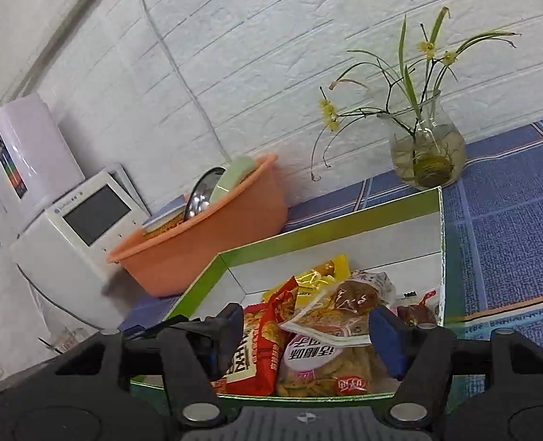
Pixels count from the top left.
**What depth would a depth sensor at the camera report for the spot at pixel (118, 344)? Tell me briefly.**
8.0 centimetres.

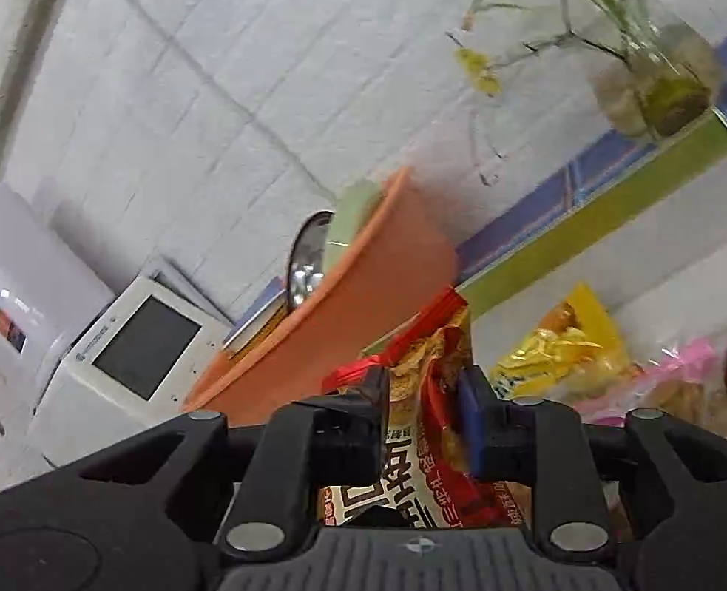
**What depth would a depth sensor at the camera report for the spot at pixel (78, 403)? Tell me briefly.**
69.8 centimetres.

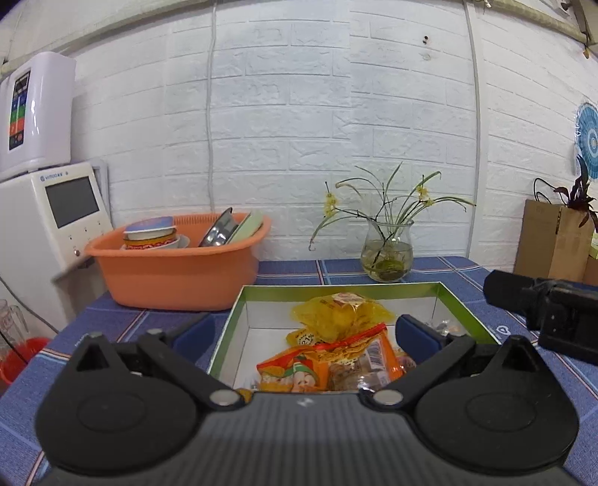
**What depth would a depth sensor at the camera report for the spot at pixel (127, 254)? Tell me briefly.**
34.0 centimetres.

